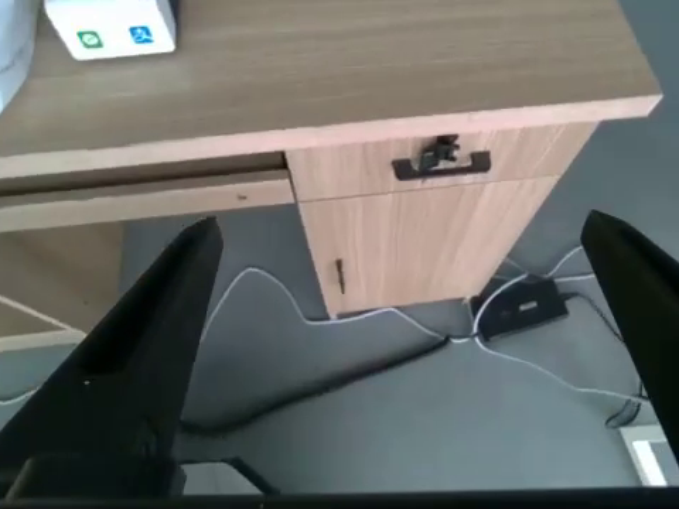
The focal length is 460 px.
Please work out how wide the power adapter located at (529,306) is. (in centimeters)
10.6
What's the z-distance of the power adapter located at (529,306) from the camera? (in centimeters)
109.4
